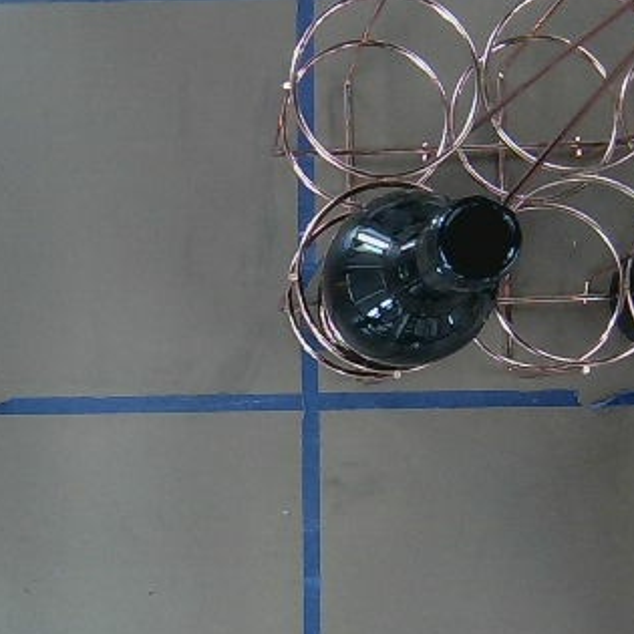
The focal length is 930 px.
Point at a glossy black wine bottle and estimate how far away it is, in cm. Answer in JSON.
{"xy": [417, 262], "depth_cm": 31.2}
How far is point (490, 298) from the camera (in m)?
0.369
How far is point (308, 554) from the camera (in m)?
0.537
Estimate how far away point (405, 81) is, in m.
0.536
